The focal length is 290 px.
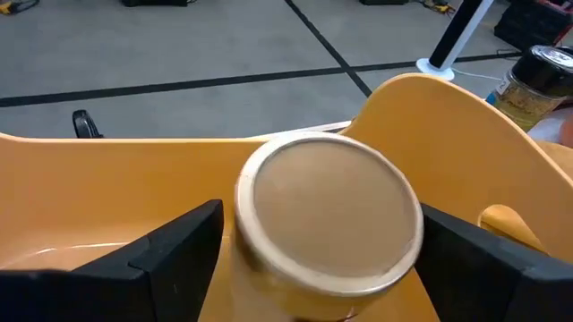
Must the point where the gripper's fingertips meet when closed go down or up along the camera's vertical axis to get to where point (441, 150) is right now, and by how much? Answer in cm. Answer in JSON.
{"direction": "up", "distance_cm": 2.5}

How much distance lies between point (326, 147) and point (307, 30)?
2409mm

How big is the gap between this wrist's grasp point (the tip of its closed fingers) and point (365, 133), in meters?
0.06

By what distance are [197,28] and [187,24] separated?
84 millimetres

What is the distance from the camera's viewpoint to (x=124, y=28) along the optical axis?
189.3 centimetres

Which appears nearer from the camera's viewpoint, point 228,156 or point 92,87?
point 228,156

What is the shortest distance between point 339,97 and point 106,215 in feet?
5.62

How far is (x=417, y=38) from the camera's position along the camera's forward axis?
2.51 meters

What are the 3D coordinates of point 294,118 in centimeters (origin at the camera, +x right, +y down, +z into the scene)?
(3.1, -24.4, 157.4)

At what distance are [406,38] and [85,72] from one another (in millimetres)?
2380

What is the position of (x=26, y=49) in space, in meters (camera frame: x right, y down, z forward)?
(-1.458, -0.635, 1.601)

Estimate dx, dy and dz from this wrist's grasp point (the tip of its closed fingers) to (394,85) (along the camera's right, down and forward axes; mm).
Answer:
(40, -56, 28)

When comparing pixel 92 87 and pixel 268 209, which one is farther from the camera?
pixel 92 87

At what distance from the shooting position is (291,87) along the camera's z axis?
69.06 inches

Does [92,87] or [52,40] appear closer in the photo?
[92,87]

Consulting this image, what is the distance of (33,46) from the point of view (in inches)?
64.01

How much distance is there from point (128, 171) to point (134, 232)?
0.04 metres

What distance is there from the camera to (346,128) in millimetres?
154

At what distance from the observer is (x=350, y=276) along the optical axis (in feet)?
0.24

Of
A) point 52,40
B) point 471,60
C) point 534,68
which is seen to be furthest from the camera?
point 471,60

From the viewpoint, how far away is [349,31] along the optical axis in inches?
93.97

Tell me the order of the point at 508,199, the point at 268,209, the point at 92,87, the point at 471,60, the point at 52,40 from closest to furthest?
1. the point at 268,209
2. the point at 508,199
3. the point at 92,87
4. the point at 52,40
5. the point at 471,60

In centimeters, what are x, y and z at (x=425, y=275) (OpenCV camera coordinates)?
(4.3, 3.5, 9.0)

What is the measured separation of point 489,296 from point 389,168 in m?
0.04

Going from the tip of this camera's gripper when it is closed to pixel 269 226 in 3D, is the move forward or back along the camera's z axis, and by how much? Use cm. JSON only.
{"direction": "back", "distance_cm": 3.0}

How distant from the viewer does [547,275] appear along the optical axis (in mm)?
56

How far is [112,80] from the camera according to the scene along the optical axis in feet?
5.07
